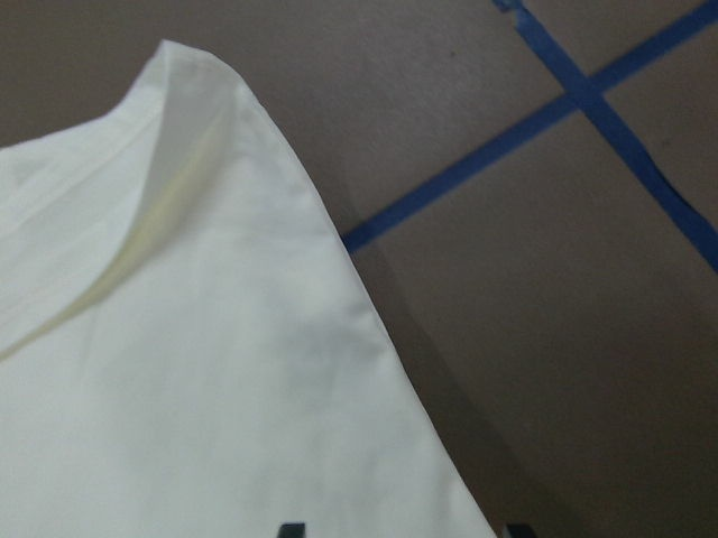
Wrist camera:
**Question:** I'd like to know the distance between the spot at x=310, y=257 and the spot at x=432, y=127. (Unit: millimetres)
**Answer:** They're about 82 millimetres apart.

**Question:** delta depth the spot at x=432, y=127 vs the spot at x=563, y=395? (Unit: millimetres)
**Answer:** Roughly 36 millimetres.

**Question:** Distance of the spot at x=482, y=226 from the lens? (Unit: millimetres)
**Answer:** 223 millimetres or so.

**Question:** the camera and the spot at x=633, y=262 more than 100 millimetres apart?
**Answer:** Yes.

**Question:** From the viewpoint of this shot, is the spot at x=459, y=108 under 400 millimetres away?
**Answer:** Yes.

